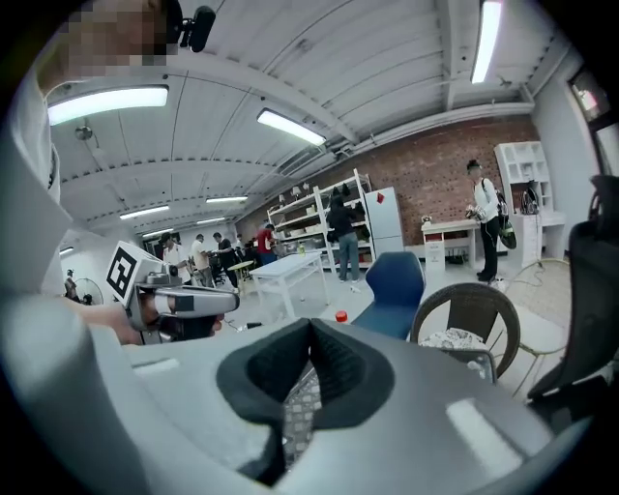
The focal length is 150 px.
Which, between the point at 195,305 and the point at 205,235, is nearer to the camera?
the point at 195,305

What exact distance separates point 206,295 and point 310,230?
345.6cm

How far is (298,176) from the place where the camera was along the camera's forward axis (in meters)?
3.86

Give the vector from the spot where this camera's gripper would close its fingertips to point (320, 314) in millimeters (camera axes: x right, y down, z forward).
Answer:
(147, 884, 1787)

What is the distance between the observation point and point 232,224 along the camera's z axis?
5639 millimetres

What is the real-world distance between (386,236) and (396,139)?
199.5cm

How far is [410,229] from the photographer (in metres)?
2.72

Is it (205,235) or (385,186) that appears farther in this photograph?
(205,235)

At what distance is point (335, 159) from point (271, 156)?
1.51 metres

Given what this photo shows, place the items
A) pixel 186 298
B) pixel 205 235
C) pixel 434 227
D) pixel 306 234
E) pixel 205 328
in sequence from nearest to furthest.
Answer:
1. pixel 186 298
2. pixel 205 328
3. pixel 434 227
4. pixel 306 234
5. pixel 205 235

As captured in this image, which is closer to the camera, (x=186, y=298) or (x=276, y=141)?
(x=186, y=298)

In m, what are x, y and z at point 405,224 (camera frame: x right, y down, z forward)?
(2.030, -0.468, 2.765)

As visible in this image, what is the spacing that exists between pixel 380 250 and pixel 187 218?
21.369 feet

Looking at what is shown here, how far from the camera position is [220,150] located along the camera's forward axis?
2.14 meters

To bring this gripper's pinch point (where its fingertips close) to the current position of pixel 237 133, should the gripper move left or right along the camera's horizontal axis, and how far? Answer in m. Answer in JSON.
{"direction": "left", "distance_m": 1.197}

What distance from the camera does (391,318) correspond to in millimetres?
885

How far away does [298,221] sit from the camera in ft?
14.06

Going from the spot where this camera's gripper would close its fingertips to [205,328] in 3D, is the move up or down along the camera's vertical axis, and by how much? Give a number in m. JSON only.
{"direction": "down", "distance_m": 0.058}

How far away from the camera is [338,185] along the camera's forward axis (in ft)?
9.13

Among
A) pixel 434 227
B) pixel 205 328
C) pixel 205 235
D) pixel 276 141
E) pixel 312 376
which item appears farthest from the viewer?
pixel 205 235

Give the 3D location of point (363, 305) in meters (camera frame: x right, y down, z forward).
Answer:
(0.716, 0.807, 1.835)

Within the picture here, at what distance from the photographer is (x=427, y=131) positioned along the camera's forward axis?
76.09 inches

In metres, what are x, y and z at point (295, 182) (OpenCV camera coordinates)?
(-0.456, -1.967, 4.208)

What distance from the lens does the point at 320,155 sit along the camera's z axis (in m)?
2.91

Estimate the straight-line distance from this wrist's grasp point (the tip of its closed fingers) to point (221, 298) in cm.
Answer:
11.4

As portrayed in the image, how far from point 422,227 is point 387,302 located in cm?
201.7

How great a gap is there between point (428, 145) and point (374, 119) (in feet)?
3.87
